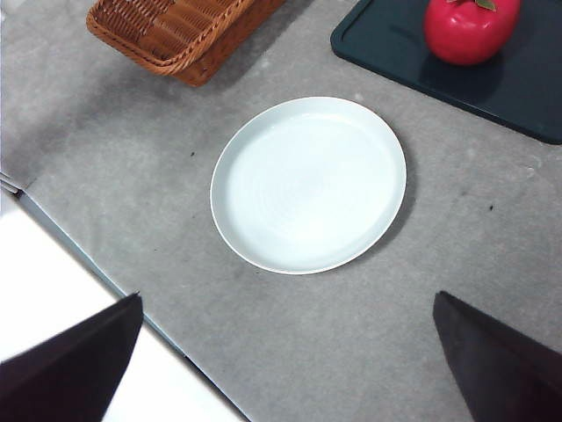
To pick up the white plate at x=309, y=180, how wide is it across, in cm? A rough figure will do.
Probably around 18cm.
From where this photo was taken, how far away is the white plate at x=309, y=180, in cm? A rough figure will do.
It's about 38cm away.
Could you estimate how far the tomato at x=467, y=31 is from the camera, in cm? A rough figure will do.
Approximately 34cm.
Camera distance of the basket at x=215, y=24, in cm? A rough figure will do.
It's 41cm away.
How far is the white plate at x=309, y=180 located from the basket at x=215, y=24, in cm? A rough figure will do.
roughly 19cm
